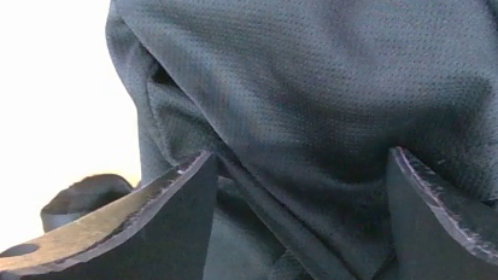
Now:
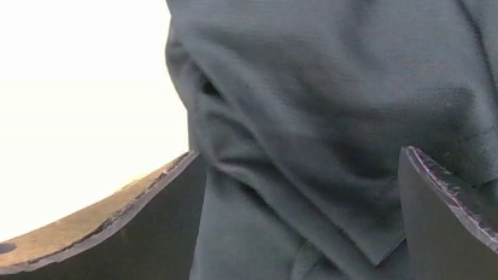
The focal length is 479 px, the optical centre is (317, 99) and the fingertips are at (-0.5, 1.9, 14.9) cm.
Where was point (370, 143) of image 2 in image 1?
[356, 146]
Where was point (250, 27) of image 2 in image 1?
[211, 3]
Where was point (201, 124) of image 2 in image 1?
[154, 121]
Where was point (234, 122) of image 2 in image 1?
[194, 118]
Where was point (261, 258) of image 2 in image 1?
[229, 274]
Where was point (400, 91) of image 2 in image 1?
[396, 90]
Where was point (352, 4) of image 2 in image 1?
out of view
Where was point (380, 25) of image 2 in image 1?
[373, 7]
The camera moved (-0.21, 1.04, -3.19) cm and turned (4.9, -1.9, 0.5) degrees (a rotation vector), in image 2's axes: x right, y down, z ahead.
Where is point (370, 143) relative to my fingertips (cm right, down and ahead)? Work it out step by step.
In image 1: (356, 146)
Lens distortion: small
With the camera's turn undone = (356, 146) rotated by (-4.9, 1.9, -0.5) degrees = (373, 188)
Shift in y = 188 - 143 = 45 px
Pixels from centre = 188 - 99 = 89 px
Depth = (focal length * move down - pixels from centre * move ahead) / shift = (479 * 1.04 - 89 * (-3.19)) / 45 = (498.16 - (-283.91)) / 45 = 782.07 / 45 = 17.4 cm
Right of the camera = (x - centre x) * depth / focal length = (370 - 317) * 17.4 / 479 = 1.9 cm
Down from the camera = (y - centre y) * depth / focal length = (143 - 99) * 17.4 / 479 = 1.6 cm
Offset = (right, down, depth) - fingertips = (1.9, 1.6, 17.4) - (-0.5, 1.9, 14.9) = (2.4, -0.3, 2.5) cm
Between the fingers? no
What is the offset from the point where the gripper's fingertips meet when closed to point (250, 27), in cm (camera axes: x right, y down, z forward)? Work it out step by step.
In image 1: (211, 3)
Lens distortion: small
With the camera's turn undone = (211, 3) rotated by (-4.9, 1.9, -0.5) degrees = (228, 46)
Shift in x = 228 - 250 = -22 px
Pixels from centre = 228 - 317 = -89 px
Depth = (focal length * move right - pixels from centre * move ahead) / shift = (479 * (-0.21) - (-89) * (-3.19)) / (-22) = (-100.59 - 283.91) / (-22) = -384.5 / (-22) = 17.5 cm
Right of the camera = (x - centre x) * depth / focal length = (250 - 317) * 17.5 / 479 = -2.4 cm
Down from the camera = (y - centre y) * depth / focal length = (27 - 99) * 17.5 / 479 = -2.6 cm
Offset = (right, down, depth) - fingertips = (-2.4, -2.6, 17.5) - (-0.5, 1.9, 14.9) = (-1.9, -4.5, 2.6) cm
Between the fingers? no
